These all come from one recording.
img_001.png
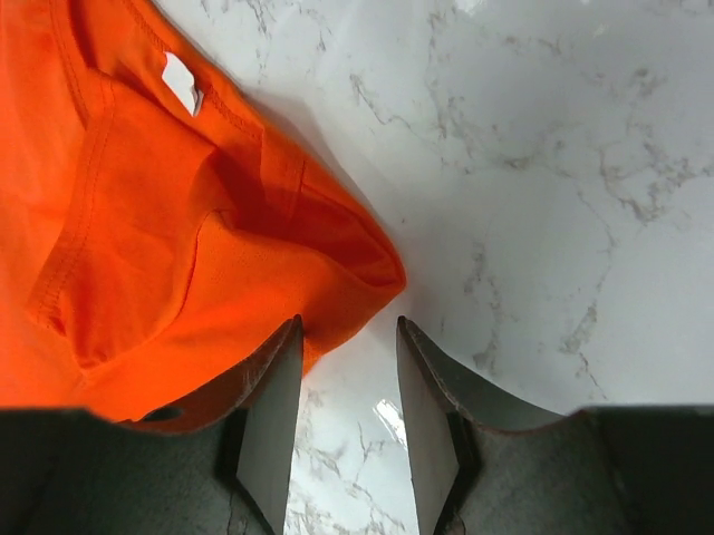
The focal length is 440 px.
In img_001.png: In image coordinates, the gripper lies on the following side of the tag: right.
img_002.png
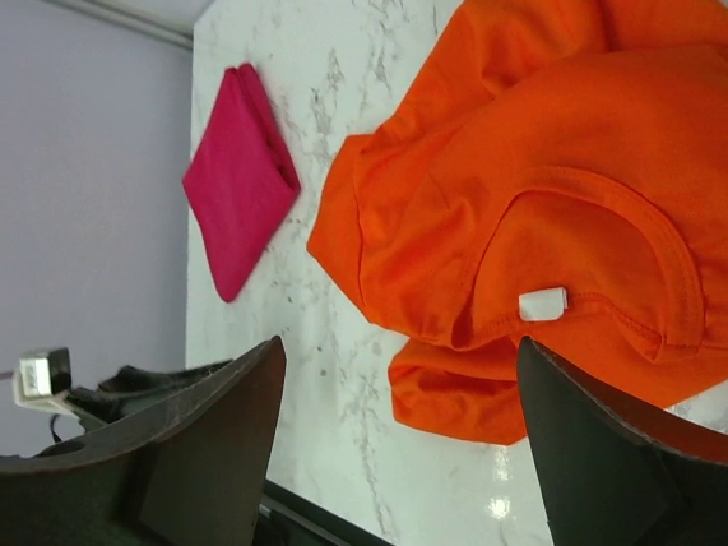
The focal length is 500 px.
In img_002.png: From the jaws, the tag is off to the right as seen in the photo.
